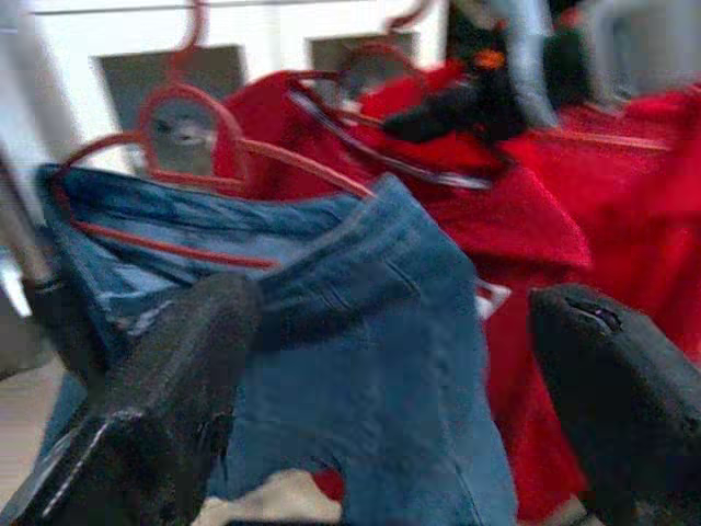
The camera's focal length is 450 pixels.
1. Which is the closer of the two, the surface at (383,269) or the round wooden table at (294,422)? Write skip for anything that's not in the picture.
skip
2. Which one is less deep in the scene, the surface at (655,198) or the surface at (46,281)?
The surface at (46,281), it seems.
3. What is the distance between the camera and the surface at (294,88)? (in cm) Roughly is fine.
The camera is 36 centimeters from the surface at (294,88).
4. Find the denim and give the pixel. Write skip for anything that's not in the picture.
(372,330)
